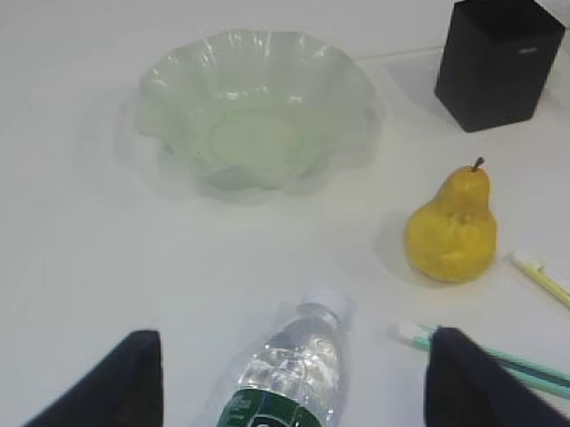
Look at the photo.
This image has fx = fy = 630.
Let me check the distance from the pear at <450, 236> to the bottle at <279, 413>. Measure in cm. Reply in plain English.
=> Straight line: 18.2 cm.
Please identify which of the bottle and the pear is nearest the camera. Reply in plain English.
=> It's the bottle.
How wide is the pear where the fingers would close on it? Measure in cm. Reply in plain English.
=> 6.3 cm wide.
